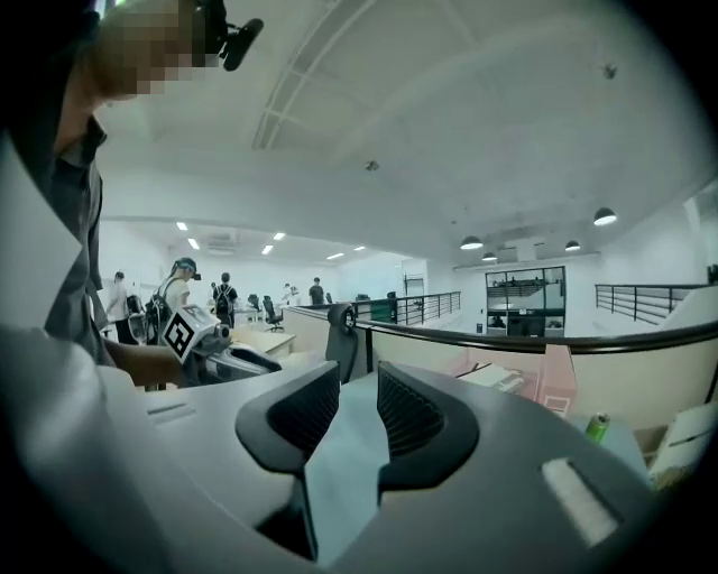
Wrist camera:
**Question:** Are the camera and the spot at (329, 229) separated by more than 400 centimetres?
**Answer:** No

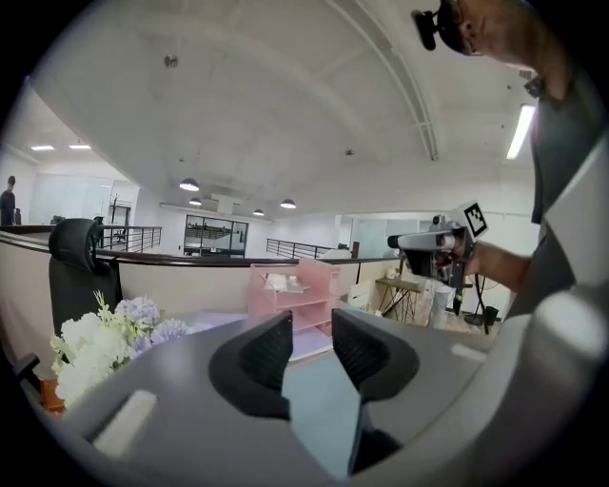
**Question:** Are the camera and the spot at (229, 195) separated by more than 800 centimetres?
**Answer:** No

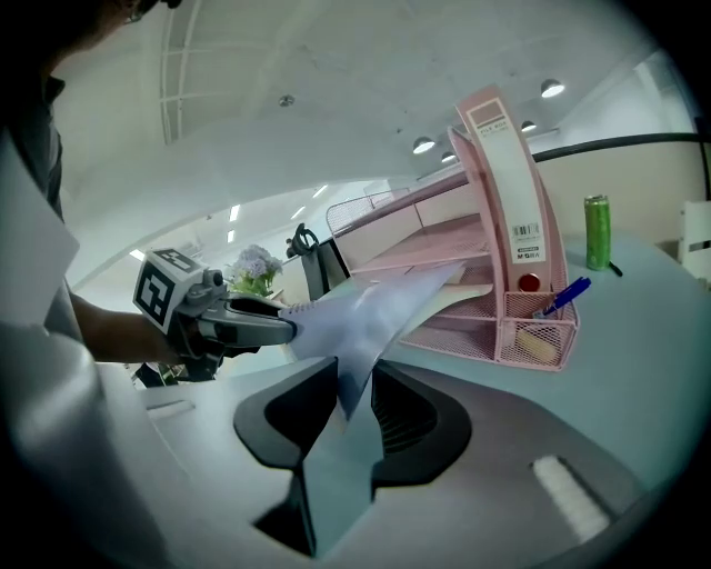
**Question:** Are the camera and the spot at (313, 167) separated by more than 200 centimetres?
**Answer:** Yes

